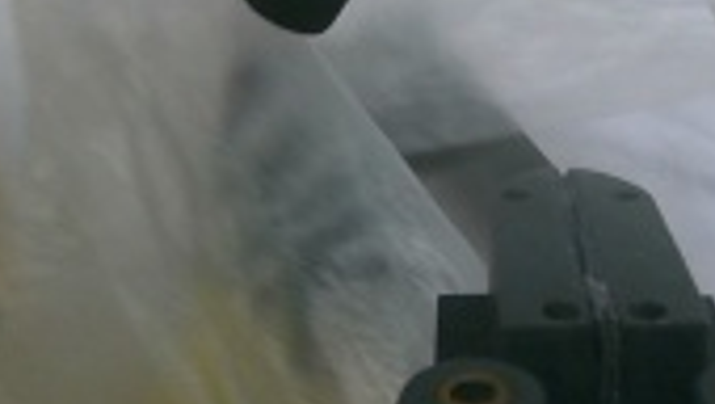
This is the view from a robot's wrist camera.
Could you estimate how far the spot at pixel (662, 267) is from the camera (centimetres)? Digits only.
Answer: 8.4
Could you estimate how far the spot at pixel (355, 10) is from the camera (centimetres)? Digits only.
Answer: 29.8
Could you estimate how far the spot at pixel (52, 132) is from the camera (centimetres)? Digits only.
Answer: 29.4
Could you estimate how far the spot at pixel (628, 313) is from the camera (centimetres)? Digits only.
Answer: 7.7
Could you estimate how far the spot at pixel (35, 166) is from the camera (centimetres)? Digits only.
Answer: 28.6
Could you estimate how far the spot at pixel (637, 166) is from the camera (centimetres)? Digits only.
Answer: 23.6
